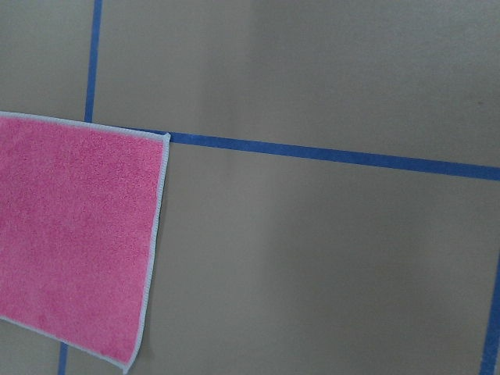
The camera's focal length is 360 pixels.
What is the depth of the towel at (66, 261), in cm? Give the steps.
Physical span ~ 24.0 cm
Edge pixels: (56, 338), (85, 123)
Span in the image = sqrt((85 - 56)**2 + (338 - 123)**2) = 217 px
Distance = focal length * physical span / span in the image = 360 * 24.0 / 217 = 39.8 cm
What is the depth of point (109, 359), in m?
0.378
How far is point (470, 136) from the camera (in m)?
0.276
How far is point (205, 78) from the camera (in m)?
0.344
